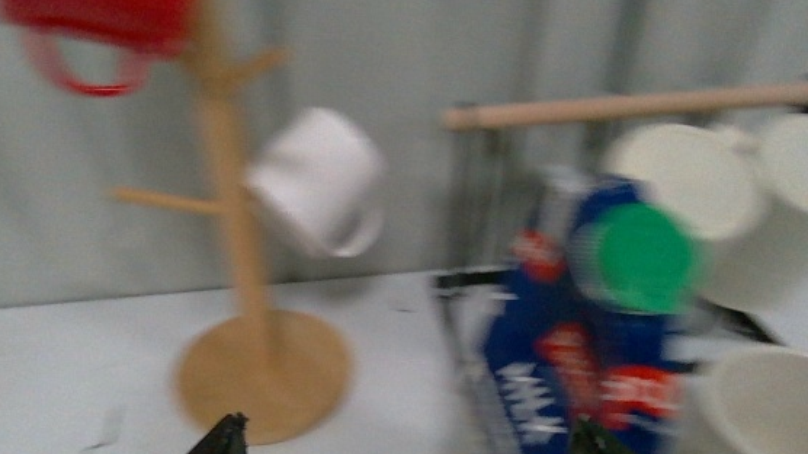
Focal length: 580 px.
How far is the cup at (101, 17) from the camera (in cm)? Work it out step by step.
Actual span ≈ 6.9 cm
Edges: (2, 17), (188, 17)
Span in the image = 188 − 2 = 186 px
Depth = focal length × actual span ÷ span in the image = 580 × 6.9 ÷ 186 = 21.5 cm
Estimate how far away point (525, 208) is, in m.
0.438
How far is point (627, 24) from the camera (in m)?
0.381
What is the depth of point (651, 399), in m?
0.180
